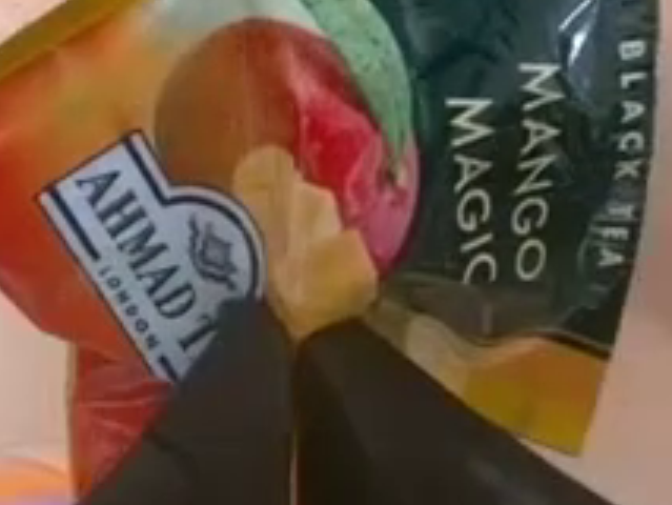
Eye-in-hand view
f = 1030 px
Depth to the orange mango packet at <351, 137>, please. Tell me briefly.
Around 3.9 in.
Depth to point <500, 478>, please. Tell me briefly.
Around 2.8 in.
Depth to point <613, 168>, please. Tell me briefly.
Around 4.1 in.
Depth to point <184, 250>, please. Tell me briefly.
Around 4.0 in.
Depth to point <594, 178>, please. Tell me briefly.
Around 4.1 in.
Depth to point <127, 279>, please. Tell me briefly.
Around 4.0 in.
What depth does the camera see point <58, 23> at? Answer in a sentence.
Point <58, 23> sits about 3.8 in away.
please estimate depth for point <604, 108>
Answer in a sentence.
It's 4.0 in away.
